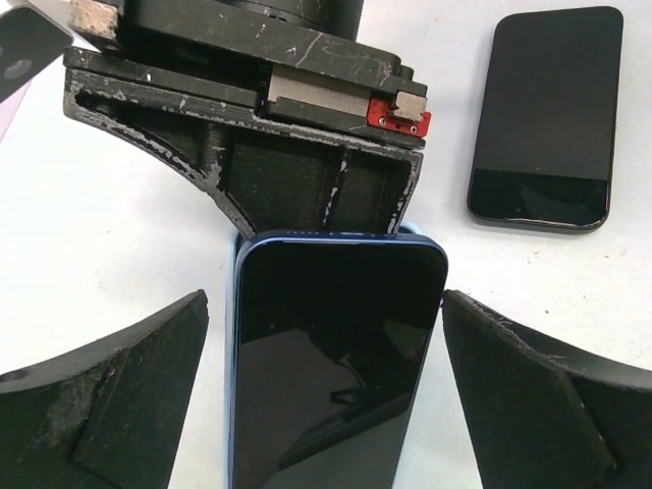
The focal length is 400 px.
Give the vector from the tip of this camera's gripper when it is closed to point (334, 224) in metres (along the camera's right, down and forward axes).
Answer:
(0.003, -0.025, -0.019)

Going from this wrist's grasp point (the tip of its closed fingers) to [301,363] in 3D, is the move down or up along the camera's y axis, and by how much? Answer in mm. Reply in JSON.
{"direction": "down", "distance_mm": 20}

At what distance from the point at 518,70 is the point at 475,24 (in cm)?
5.5

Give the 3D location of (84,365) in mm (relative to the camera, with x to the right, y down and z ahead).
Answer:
(-50, 24, 80)

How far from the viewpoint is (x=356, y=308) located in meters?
0.124

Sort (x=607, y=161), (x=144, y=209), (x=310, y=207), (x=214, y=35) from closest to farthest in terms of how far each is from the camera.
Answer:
(x=214, y=35), (x=310, y=207), (x=607, y=161), (x=144, y=209)

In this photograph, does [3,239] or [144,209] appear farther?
[3,239]

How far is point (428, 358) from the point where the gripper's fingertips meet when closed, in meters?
0.106

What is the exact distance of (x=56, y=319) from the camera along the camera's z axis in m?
0.338

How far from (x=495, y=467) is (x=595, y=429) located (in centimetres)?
4.5

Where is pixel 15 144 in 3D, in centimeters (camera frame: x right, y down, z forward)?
(-34.8, -11.5, 43.7)

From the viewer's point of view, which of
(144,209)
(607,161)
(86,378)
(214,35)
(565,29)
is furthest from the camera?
(144,209)

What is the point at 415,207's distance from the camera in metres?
0.253

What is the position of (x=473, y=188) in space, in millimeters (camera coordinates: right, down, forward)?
(86, -35, 237)

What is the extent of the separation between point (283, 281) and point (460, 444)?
15.4 centimetres

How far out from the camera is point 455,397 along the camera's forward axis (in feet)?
0.702

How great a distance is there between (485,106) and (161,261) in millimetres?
261

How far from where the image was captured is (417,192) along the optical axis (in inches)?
10.05

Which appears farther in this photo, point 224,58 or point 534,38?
point 534,38

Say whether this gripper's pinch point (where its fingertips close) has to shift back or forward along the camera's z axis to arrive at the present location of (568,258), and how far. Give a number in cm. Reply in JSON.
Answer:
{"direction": "forward", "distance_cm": 6.4}

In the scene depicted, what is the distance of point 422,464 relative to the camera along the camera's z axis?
0.210 meters

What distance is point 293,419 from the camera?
140 mm

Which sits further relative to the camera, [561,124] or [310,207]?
[561,124]

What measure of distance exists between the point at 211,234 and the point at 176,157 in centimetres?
20.1

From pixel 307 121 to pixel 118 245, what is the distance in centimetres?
28.6

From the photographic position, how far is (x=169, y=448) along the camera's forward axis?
0.114m

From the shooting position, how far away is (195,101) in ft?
0.337
